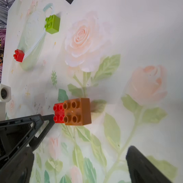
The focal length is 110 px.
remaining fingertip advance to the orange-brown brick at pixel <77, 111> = 8 centimeters
